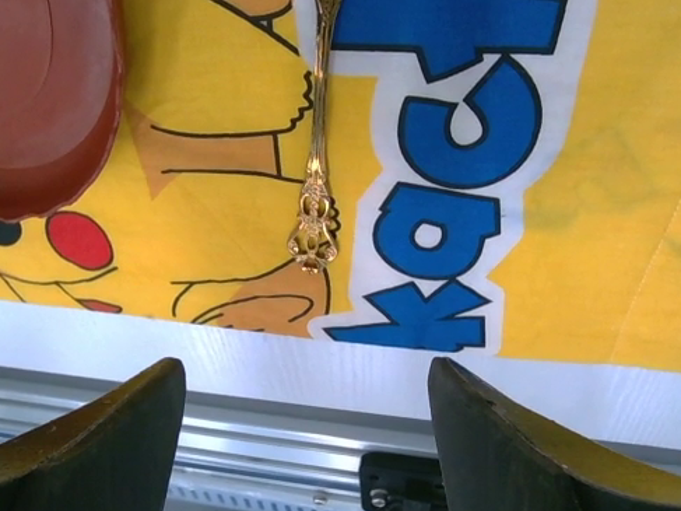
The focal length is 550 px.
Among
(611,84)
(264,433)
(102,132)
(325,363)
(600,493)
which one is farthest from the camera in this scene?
(264,433)

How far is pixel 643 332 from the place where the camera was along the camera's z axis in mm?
227

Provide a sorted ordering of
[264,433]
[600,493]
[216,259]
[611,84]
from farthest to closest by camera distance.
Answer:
[264,433] > [216,259] > [611,84] > [600,493]

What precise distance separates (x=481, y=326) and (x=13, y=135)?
207 millimetres

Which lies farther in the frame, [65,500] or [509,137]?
[509,137]

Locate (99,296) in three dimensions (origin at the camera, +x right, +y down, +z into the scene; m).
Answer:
(-0.123, 0.021, 0.273)

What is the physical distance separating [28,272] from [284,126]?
16.8 centimetres

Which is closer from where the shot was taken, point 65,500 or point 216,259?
point 65,500

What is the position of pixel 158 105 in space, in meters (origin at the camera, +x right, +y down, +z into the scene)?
(-0.063, -0.052, 0.191)

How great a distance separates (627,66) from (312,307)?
0.15 m

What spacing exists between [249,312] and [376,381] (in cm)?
7.7

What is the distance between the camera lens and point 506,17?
157 mm

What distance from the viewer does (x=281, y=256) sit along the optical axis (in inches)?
9.14

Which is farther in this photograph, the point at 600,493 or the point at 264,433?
the point at 264,433

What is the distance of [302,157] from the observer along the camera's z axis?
19.7cm

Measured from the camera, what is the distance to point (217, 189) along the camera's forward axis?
212mm

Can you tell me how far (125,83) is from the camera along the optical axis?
0.19 meters

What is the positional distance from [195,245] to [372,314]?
0.08 metres

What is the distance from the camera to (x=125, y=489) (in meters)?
0.10

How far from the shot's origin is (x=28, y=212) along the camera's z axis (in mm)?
210

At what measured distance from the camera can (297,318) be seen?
10.13 inches

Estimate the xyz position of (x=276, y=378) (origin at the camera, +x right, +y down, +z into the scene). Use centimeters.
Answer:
(-3.6, 6.8, 29.9)

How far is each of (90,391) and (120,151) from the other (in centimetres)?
20.9
